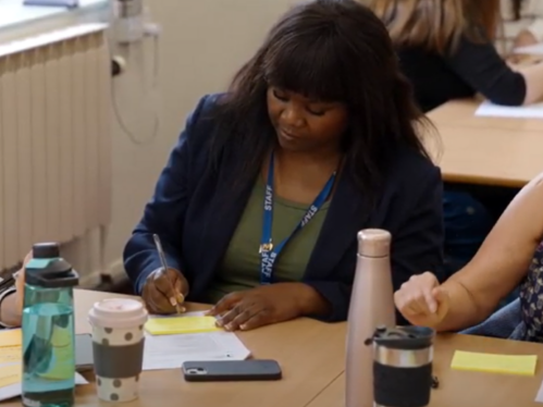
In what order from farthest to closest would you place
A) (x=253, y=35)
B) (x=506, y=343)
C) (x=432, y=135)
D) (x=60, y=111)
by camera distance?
(x=253, y=35) → (x=60, y=111) → (x=432, y=135) → (x=506, y=343)

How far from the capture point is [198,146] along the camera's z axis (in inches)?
101

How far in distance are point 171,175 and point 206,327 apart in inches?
18.7

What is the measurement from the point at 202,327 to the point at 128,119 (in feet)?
7.49

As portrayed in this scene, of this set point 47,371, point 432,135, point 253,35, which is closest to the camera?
point 47,371

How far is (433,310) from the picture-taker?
2095mm

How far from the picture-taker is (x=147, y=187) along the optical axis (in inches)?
183

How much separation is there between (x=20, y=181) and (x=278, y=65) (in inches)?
59.1

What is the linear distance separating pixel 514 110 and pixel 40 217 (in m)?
1.44

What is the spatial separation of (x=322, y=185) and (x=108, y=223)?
1.86m

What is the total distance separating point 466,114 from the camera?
3.89 metres

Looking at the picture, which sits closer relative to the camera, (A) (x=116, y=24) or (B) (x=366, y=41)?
(B) (x=366, y=41)

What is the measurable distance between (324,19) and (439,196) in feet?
1.31

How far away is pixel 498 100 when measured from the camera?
398 cm

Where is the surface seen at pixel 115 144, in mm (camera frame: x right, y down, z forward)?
(-517, -197, 4369)

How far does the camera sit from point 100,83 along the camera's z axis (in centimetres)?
404

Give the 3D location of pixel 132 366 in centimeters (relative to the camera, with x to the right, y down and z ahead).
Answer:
(-20, 23, 187)

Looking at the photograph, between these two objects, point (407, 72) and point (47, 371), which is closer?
point (47, 371)

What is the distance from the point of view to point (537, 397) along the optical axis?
76.5 inches

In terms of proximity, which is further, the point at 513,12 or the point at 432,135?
the point at 513,12

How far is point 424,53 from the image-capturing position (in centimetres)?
396

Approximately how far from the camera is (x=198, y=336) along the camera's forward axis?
216cm

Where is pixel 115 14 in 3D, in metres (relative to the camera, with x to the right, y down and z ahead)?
(-0.50, -0.60, 4.20)
